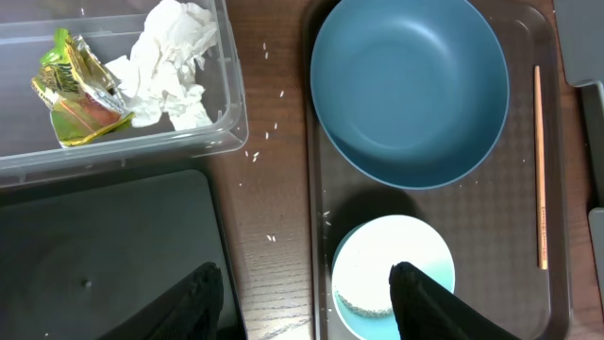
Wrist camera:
If the image were rotated by two quarter turns, would the snack wrapper sit on the left or right? right
If the camera pans right, will the snack wrapper drift toward the middle of the frame? no
